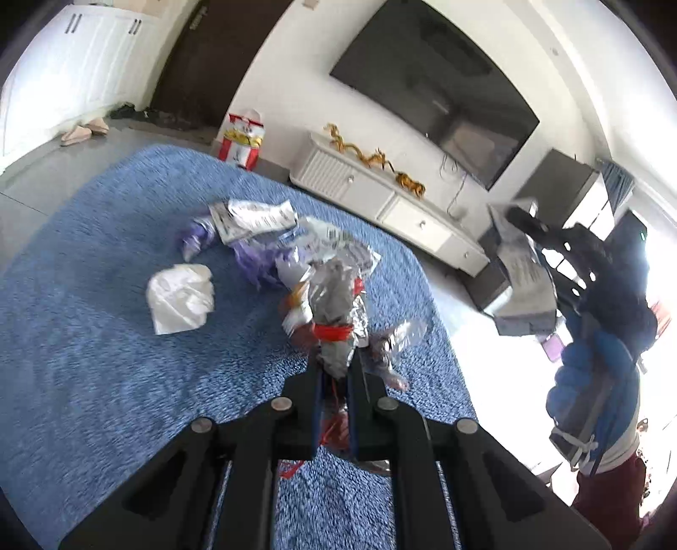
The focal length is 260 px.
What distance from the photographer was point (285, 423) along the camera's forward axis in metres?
0.07

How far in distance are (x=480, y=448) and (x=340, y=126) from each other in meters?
1.82

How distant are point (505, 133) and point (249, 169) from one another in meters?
1.97

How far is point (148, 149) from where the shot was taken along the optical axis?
320 mm

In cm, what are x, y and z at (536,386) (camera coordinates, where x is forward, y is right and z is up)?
(180.3, 194.9, -97.8)

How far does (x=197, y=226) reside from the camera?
0.781 feet

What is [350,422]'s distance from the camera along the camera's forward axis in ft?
0.24

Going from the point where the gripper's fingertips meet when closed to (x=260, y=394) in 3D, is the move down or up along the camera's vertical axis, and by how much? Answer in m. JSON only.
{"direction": "down", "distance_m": 0.051}

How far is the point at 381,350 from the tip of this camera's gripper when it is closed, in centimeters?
15.5

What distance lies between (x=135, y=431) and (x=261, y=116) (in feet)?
5.97

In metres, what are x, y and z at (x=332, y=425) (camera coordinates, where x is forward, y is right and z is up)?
(0.097, -0.001, -0.059)

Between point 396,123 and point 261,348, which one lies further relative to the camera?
point 396,123

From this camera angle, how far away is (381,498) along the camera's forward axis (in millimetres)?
160

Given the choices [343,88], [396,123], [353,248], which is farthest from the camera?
[396,123]

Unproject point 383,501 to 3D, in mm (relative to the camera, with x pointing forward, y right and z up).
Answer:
(158, 41, -181)

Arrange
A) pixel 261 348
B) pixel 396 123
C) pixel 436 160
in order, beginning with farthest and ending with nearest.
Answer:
pixel 436 160, pixel 396 123, pixel 261 348

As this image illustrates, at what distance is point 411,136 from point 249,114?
3.728 feet

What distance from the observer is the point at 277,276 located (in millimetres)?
255

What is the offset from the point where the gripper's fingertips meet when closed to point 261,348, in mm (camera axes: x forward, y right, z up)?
(84, -63, -20)

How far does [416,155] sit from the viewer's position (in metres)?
1.68

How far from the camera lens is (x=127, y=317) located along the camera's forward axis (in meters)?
0.16

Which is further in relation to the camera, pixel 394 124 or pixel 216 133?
pixel 216 133

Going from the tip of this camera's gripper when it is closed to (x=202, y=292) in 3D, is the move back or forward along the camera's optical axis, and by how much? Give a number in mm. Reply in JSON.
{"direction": "forward", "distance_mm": 60}

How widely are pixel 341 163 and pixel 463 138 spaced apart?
100.4cm

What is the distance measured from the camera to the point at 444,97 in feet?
4.37

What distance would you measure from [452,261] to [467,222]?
44.4 centimetres

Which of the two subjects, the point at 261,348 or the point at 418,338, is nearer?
the point at 261,348
